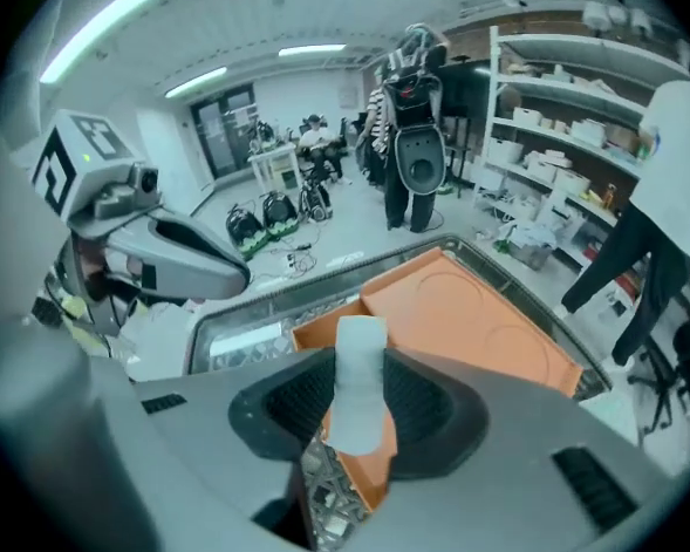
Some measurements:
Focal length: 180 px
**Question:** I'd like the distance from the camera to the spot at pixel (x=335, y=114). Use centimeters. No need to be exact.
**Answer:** 376 cm.

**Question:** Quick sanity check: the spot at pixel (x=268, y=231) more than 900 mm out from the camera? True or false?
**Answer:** True.

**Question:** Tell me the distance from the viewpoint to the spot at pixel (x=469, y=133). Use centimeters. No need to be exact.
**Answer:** 152 cm.

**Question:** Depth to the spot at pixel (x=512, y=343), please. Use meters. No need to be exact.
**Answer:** 0.14 m.

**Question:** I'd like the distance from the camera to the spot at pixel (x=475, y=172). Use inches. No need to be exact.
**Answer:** 75 in.

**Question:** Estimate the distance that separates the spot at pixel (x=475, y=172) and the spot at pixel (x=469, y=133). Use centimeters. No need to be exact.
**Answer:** 61 cm.

